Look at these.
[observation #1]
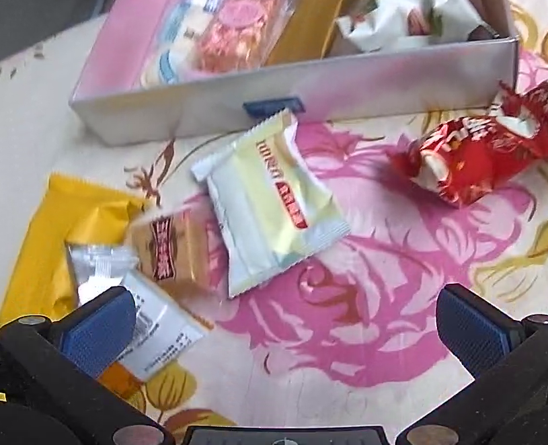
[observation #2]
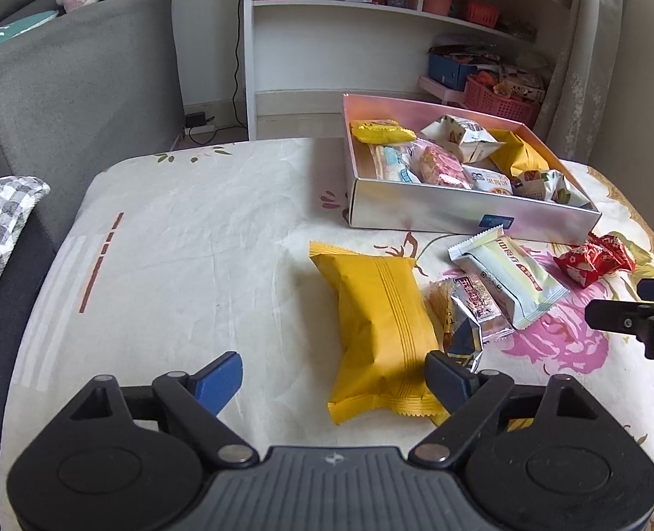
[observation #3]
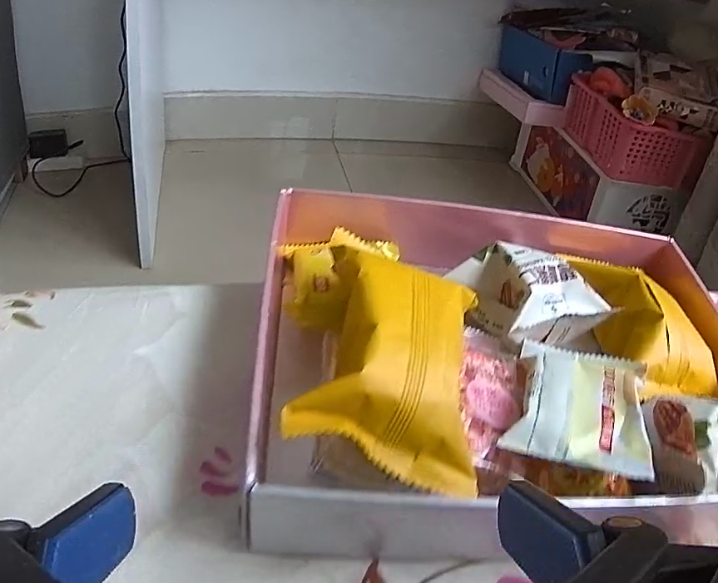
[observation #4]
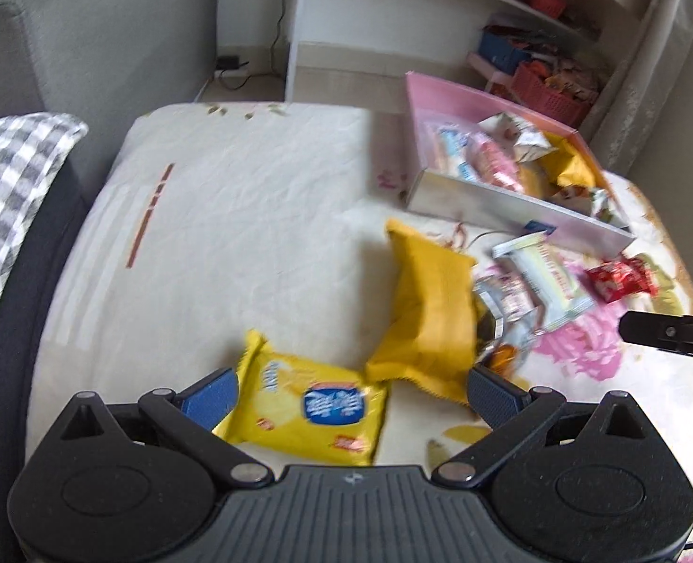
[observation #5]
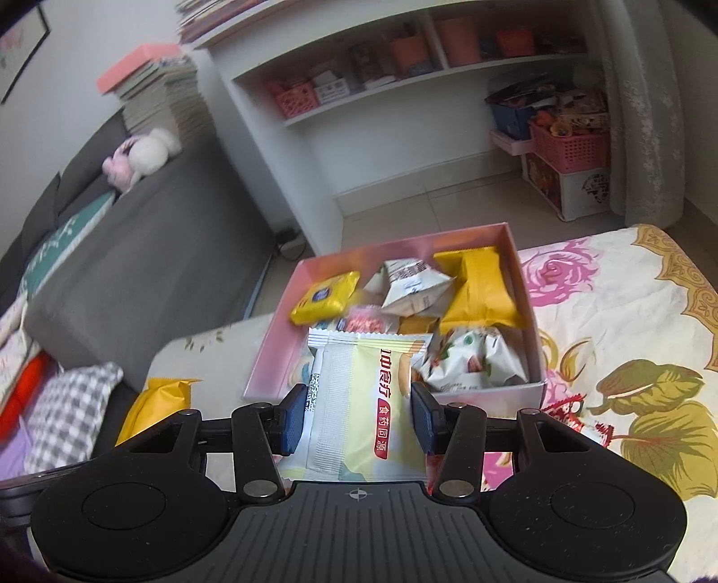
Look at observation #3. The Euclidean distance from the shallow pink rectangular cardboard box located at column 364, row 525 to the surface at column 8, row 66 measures 930 mm.
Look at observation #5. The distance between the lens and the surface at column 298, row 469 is 112 mm.
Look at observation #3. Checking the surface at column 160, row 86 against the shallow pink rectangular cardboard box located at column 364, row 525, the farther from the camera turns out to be the surface at column 160, row 86.
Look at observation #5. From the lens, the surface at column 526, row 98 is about 728 mm away.
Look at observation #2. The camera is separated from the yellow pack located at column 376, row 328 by 160 mm.
